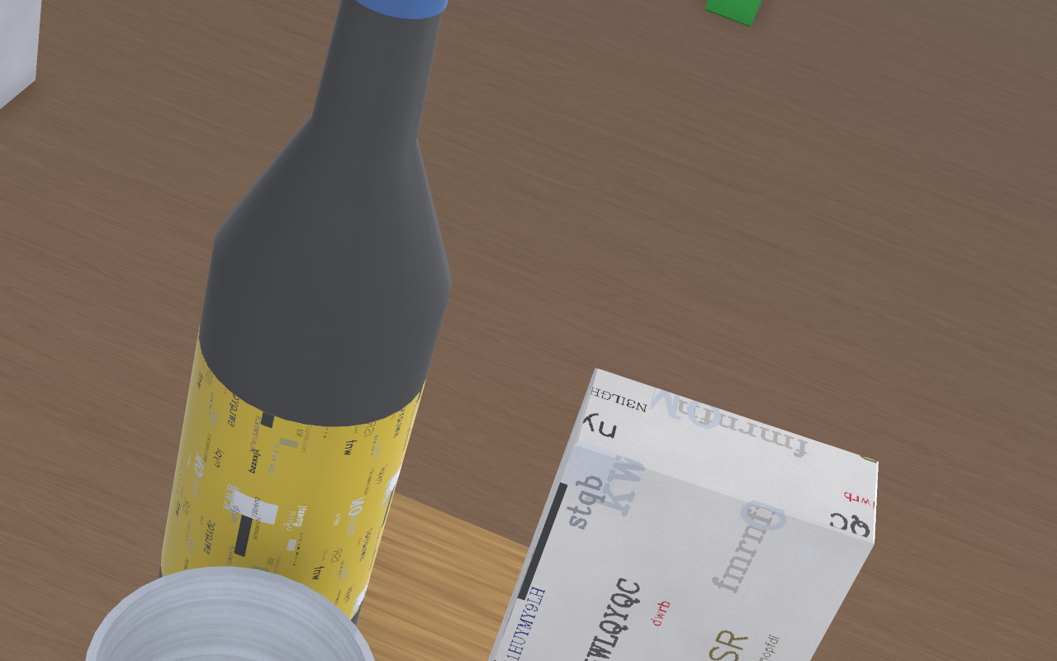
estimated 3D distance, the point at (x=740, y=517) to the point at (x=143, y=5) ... 221 cm
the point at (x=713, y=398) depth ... 216 cm
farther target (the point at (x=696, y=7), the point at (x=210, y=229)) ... the point at (x=696, y=7)
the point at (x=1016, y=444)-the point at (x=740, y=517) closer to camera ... the point at (x=740, y=517)
